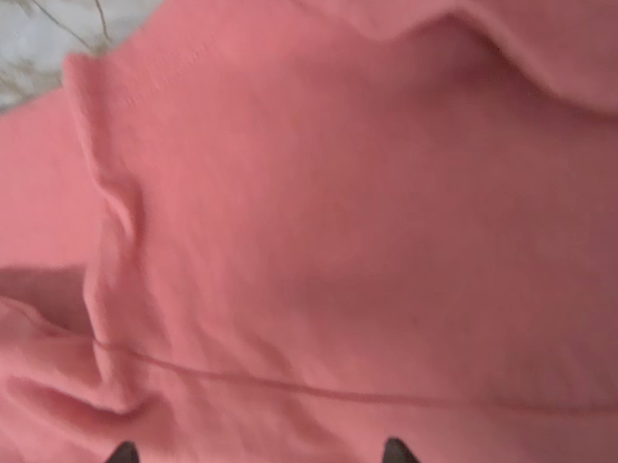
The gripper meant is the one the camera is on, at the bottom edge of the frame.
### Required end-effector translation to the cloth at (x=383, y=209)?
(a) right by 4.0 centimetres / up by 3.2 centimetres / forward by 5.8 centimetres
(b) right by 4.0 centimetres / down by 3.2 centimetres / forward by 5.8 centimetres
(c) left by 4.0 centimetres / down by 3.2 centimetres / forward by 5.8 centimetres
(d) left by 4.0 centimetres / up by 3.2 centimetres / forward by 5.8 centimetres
(a) right by 4.0 centimetres / up by 3.2 centimetres / forward by 5.8 centimetres

